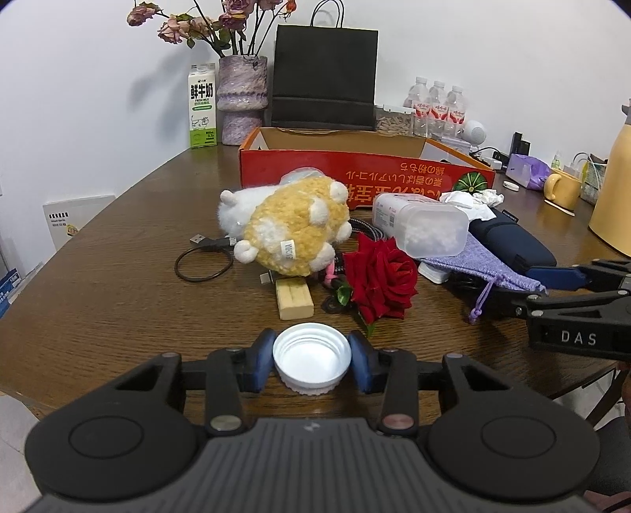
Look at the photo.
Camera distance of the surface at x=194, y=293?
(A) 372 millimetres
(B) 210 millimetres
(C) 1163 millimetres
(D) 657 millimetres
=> (B) 210 millimetres
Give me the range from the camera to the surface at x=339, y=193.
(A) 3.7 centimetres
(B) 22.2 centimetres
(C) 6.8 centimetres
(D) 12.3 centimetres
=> (B) 22.2 centimetres
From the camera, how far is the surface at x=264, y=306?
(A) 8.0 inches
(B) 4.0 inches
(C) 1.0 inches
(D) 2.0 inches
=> (A) 8.0 inches
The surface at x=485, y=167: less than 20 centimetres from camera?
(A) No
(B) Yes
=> (A) No
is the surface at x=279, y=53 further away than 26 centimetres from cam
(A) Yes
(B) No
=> (A) Yes
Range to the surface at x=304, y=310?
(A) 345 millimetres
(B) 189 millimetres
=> (B) 189 millimetres
